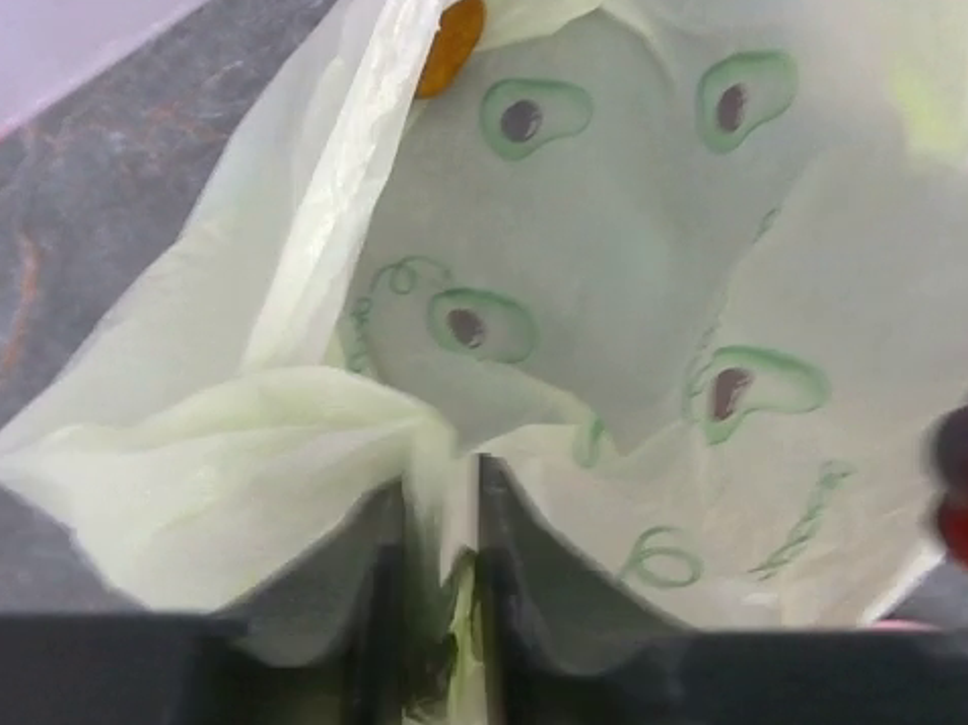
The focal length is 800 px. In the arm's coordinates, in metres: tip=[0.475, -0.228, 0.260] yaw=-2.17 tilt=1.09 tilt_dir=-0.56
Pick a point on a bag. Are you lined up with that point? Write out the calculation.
Bag: pixel (747, 187)
Going straight down, the gripper lands at: (491, 522)
Gap right in the picture: about 0.124 m
Gap up in the picture: about 0.153 m
Picture right, in the arm's axes = (cos(yaw), sin(yaw)) = (cos(-2.17), sin(-2.17)) = (-0.564, -0.826)
Picture up, in the arm's axes = (-sin(yaw), cos(yaw)) = (0.826, -0.564)
Move = gap right * picture right + gap up * picture up = 0.124 * (-0.564, -0.826) + 0.153 * (0.826, -0.564) = (0.056, -0.189) m
Goal = tip + move = (0.475, -0.228) + (0.056, -0.189) = (0.531, -0.417) m
Length of the move = sqrt(0.056^2 + (-0.189)^2) = 0.197 m
Lined up (within 0.02 m)? 0.197 >= 0.02, so no
